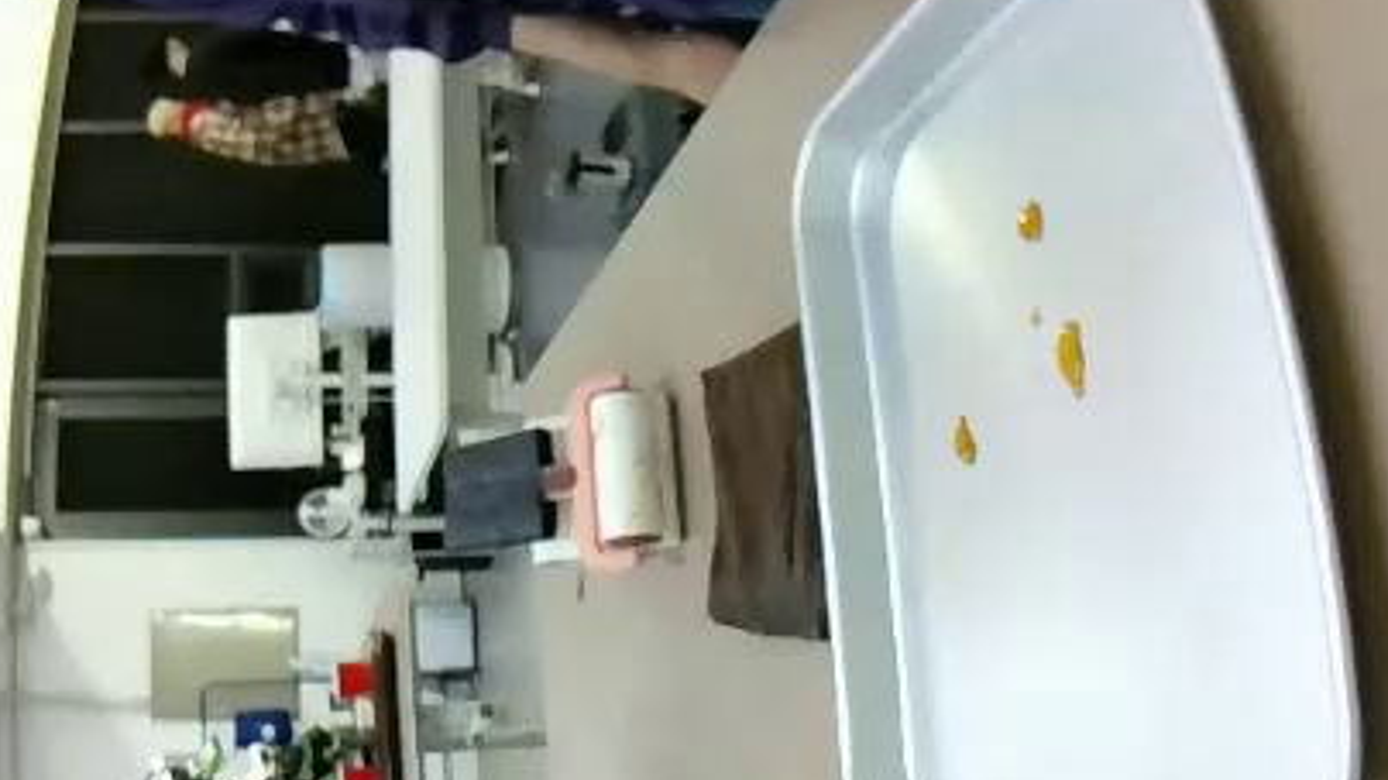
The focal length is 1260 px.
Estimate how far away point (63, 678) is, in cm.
588.3
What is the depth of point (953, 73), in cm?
51.2
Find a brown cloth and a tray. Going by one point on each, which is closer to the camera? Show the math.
Brown cloth: at (764, 572), depth ~ 70.1 cm
Tray: at (1087, 623), depth ~ 43.7 cm
Compare the depths: 43.7 < 70.1
Closer to the camera: tray
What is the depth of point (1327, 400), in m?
0.322
